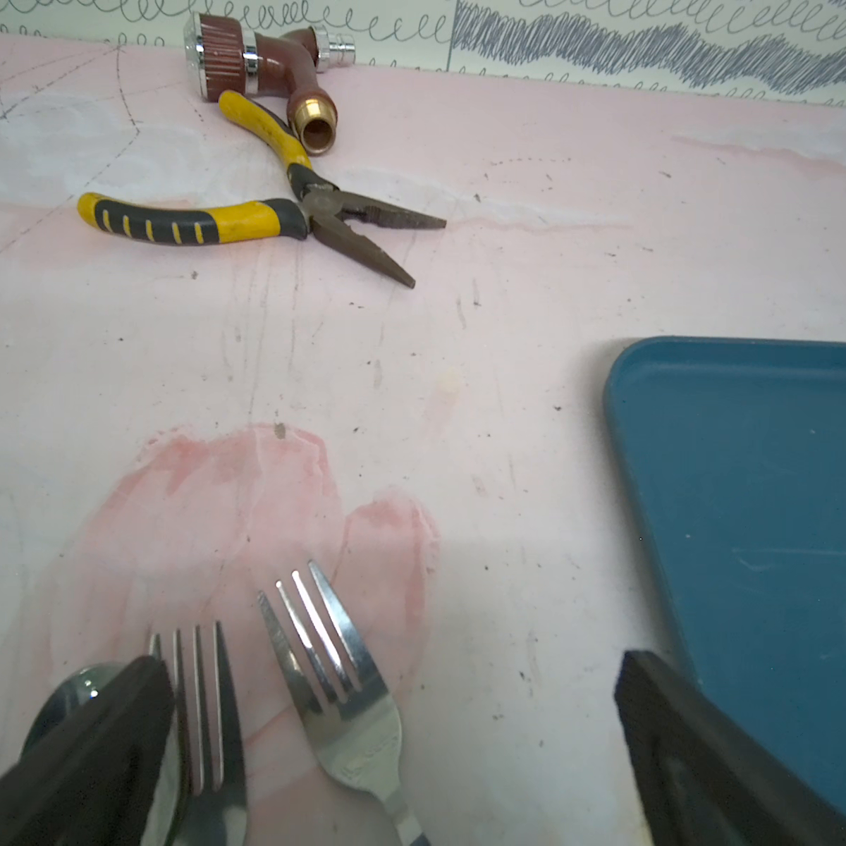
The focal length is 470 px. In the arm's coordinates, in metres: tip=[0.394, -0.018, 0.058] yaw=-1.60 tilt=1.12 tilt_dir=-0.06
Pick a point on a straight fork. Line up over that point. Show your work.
Straight fork: at (199, 703)
Where the gripper would land: (386, 711)
Offset right in the picture ≈ -0.050 m
Offset up in the picture ≈ 0.002 m
Picture right, in the arm's axes = (cos(yaw), sin(yaw)) = (cos(-1.60), sin(-1.60)) = (-0.029, -1.000)
Picture up, in the arm's axes = (-sin(yaw), cos(yaw)) = (1.000, -0.029)
Move = offset right × picture right + offset up × picture up = -0.050 × (-0.029, -1.000) + 0.002 × (1.000, -0.029) = (0.003, 0.050) m
Goal = tip + move = (0.394, -0.018) + (0.003, 0.050) = (0.397, 0.032) m
Length of the move = √(0.003² + 0.050²) = 0.050 m
Already lined up (within 0.02 m)? 0.050 ≥ 0.02, so no
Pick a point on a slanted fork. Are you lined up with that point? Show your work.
Slanted fork: at (333, 679)
Where the gripper would land: (386, 711)
Offset right in the picture ≈ -0.015 m
Offset up in the picture ≈ 0.008 m
Picture right, in the arm's axes = (cos(yaw), sin(yaw)) = (cos(-1.60), sin(-1.60)) = (-0.029, -1.000)
Picture up, in the arm's axes = (-sin(yaw), cos(yaw)) = (1.000, -0.029)
Move = offset right × picture right + offset up × picture up = -0.015 × (-0.029, -1.000) + 0.008 × (1.000, -0.029) = (0.008, 0.015) m
Goal = tip + move = (0.394, -0.018) + (0.008, 0.015) = (0.402, -0.003) m
Length of the move = √(0.008² + 0.015²) = 0.017 m
Lined up (within 0.02 m)? 0.017 < 0.02, so yes
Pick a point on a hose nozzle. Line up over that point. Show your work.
Hose nozzle: at (268, 60)
Where the gripper would land: (386, 711)
Offset right in the picture ≈ -0.073 m
Offset up in the picture ≈ 0.295 m
Picture right, in the arm's axes = (cos(yaw), sin(yaw)) = (cos(-1.60), sin(-1.60)) = (-0.029, -1.000)
Picture up, in the arm's axes = (-sin(yaw), cos(yaw)) = (1.000, -0.029)
Move = offset right × picture right + offset up × picture up = -0.073 × (-0.029, -1.000) + 0.295 × (1.000, -0.029) = (0.297, 0.064) m
Goal = tip + move = (0.394, -0.018) + (0.297, 0.064) = (0.691, 0.046) m
Length of the move = √(0.297² + 0.064²) = 0.304 m
Already lined up (within 0.02 m)? 0.304 ≥ 0.02, so no
